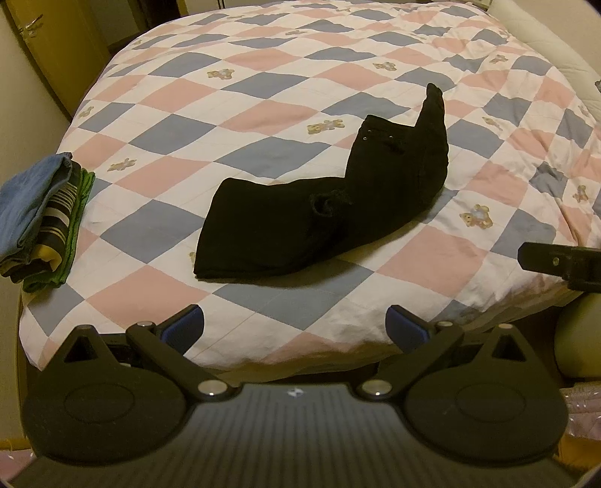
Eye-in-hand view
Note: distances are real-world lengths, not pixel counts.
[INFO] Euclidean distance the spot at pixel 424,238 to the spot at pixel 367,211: 0.125 meters
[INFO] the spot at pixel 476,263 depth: 0.416 meters
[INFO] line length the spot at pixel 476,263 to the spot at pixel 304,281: 0.305 meters
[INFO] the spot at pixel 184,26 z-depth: 0.929 meters
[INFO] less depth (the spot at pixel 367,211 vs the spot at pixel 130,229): the spot at pixel 367,211
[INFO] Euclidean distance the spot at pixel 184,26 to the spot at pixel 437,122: 1.203 meters
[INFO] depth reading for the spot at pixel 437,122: 0.404 meters
